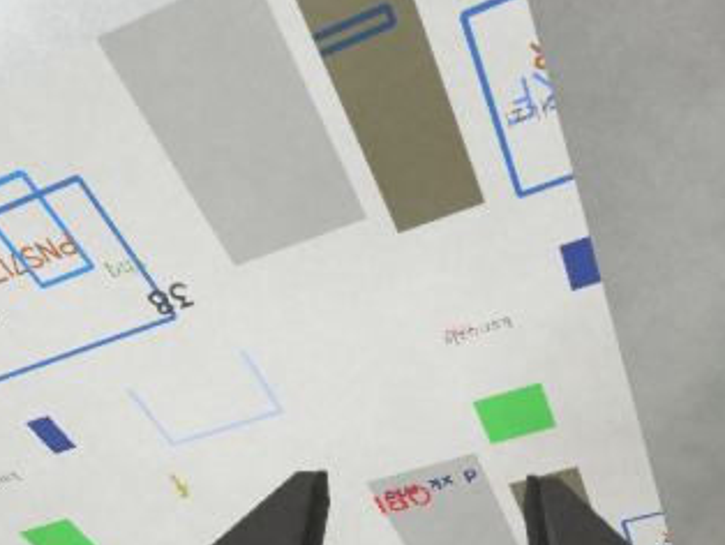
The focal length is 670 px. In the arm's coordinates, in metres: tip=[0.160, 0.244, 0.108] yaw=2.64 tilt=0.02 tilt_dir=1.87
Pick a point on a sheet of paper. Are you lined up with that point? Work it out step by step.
Sheet of paper: at (255, 326)
Spot straight below the gripper: (426, 345)
Gap right in the picture ≈ -0.039 m
Gap up in the picture ≈ 0.005 m
Picture right, in the arm's axes = (cos(yaw), sin(yaw)) = (cos(2.64), sin(2.64)) = (-0.877, 0.481)
Picture up, in the arm's axes = (-sin(yaw), cos(yaw)) = (-0.481, -0.877)
Move = gap right × picture right + gap up × picture up = -0.039 × (-0.877, 0.481) + 0.005 × (-0.481, -0.877) = (0.032, -0.023) m
New position = tip + move = (0.160, 0.244) + (0.032, -0.023) = (0.192, 0.221) m
Length of the move = √(0.032² + (-0.023)²) = 0.039 m
Lined up (within 0.02 m)? 0.039 ≥ 0.02, so no
